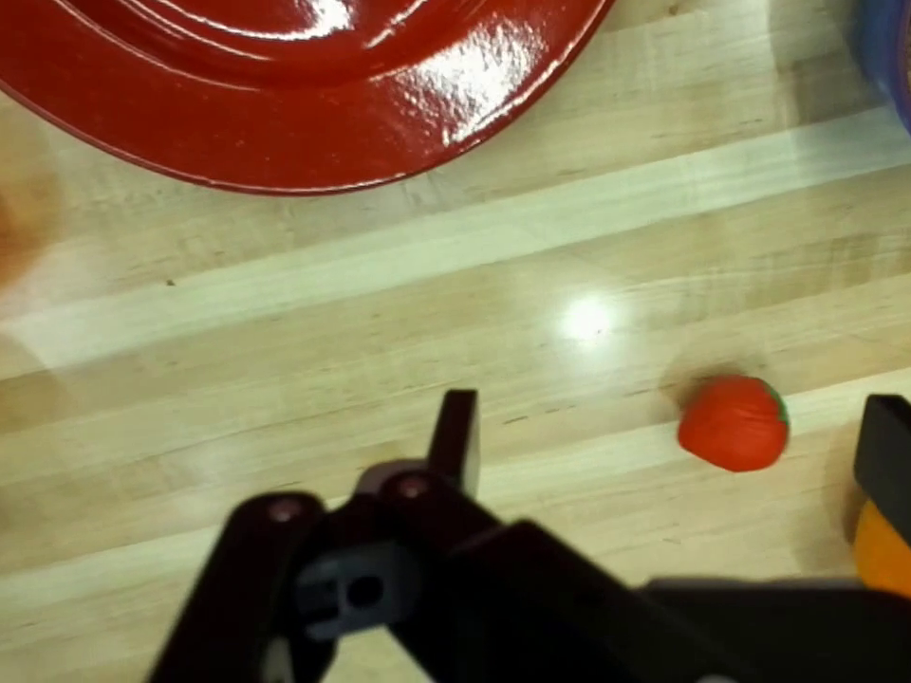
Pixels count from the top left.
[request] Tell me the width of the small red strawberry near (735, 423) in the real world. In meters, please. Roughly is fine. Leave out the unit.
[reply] 0.05
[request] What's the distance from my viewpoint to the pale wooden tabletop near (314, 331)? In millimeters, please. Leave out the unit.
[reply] 310
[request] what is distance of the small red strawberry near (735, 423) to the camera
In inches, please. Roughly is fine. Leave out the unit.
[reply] 12
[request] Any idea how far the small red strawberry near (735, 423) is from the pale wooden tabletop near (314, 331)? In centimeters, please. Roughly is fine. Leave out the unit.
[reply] 19
